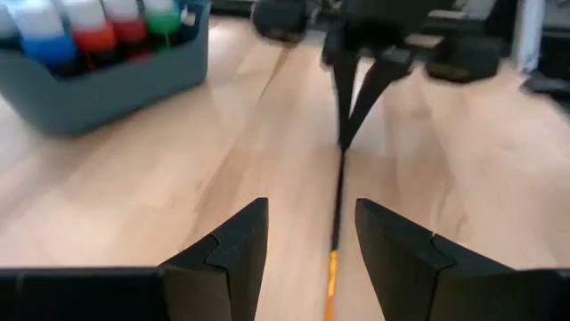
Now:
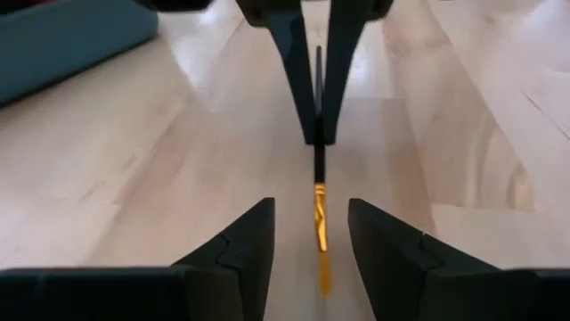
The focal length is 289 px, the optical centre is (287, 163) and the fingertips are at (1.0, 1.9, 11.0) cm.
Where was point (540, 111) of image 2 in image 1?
[485, 176]
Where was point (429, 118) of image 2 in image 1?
[409, 175]
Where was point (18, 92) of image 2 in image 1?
[106, 118]
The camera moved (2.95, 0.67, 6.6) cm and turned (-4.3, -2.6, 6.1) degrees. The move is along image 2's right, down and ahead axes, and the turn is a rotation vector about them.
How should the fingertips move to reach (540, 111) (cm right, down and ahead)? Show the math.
Match in image 1: (485, 176)
Lens distortion: small
With the camera's turn undone = (485, 176) rotated by (4.3, 2.6, -6.1) degrees = (504, 132)
Parallax in x = 504 - 540 = -36 px
Pixels from centre = 504 - 287 = 217 px
Depth = (focal length · move right - pixels from centre · move ahead) / parallax = (289 · 2.95 - 217 · 6.6) / (-36) = (852.55 - 1432.2) / (-36) = -579.65 / (-36) = 16.1 cm
Right of the camera ≈ 14.3 cm
Down from the camera ≈ -2.9 cm
Offset = (right, down, depth) - fingertips = (14.3, -2.9, 16.1) - (1.0, 1.9, 11.0) = (13.3, -4.8, 5.1) cm
Between the fingers? no
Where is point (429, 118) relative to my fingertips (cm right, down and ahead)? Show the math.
Match in image 1: (409, 175)
Lens distortion: small, but the point shifts too little to triangulate reliably
Estimated depth ≈ 16.5 cm
Right of the camera = (x - centre x) · depth / focal length = (429 - 287) · 16.5 / 289 = 8.1 cm
Down from the camera = (y - centre y) · depth / focal length = (118 - 163) · 16.5 / 289 = -2.6 cm
Offset = (right, down, depth) - fingertips = (8.1, -2.6, 16.5) - (1.0, 1.9, 11.0) = (7.1, -4.5, 5.5) cm
Between the fingers? no
